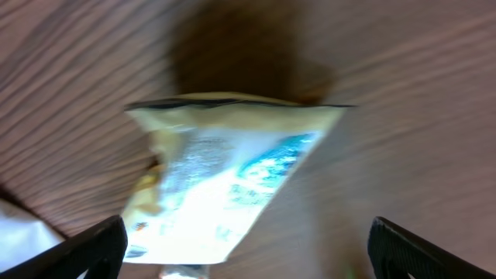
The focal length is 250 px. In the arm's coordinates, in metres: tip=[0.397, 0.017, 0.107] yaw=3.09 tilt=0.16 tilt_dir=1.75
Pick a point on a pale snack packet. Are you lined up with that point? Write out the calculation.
Pale snack packet: pixel (235, 139)
Going straight down, the gripper lands at: (242, 137)
Offset right in the picture ≈ -0.004 m
Offset up in the picture ≈ -0.002 m
Picture right, in the arm's axes = (cos(yaw), sin(yaw)) = (cos(3.09), sin(3.09)) = (-0.999, 0.052)
Picture up, in the arm's axes = (-sin(yaw), cos(yaw)) = (-0.052, -0.999)
Move = offset right * picture right + offset up * picture up = -0.004 * (-0.999, 0.052) + (-0.002) * (-0.052, -0.999) = (0.004, 0.002) m
Goal = tip + move = (0.397, 0.017) + (0.004, 0.002) = (0.401, 0.019) m
Length of the move = sqrt(0.004^2 + 0.002^2) = 0.004 m
Lined up (within 0.02 m)? 0.004 < 0.02, so yes
